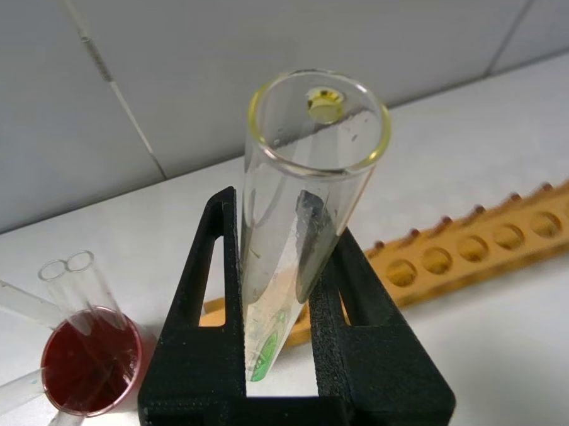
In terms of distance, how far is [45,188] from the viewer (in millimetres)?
406

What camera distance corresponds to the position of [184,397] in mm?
66

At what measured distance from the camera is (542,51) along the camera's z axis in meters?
0.53

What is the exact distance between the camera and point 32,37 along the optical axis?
27.2cm

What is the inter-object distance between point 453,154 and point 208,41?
29.6 cm

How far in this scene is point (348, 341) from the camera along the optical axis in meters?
0.08

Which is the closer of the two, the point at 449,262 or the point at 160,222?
the point at 449,262

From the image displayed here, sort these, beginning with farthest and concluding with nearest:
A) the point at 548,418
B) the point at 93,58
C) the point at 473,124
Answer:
the point at 473,124 > the point at 548,418 > the point at 93,58

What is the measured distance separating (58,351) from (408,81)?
45.4 centimetres

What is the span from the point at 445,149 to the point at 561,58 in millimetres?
196

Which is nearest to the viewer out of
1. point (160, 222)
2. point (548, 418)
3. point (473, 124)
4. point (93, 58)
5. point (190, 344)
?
point (190, 344)

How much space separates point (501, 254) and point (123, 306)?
0.34 metres

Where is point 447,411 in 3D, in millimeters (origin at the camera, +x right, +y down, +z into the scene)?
(26, 32, 68)

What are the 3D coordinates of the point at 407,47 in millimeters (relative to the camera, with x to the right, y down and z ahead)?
(124, -170, 434)

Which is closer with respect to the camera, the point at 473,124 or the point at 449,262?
the point at 449,262

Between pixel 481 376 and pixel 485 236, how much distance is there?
0.424 feet

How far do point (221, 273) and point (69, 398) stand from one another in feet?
0.58

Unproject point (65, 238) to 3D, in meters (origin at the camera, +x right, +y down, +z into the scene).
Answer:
(-0.248, 0.029, 0.433)

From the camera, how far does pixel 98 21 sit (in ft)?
0.92

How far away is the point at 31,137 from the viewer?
13.67 inches

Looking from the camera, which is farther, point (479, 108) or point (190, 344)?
point (479, 108)

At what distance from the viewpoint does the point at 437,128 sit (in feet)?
1.61

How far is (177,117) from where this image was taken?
0.40 m
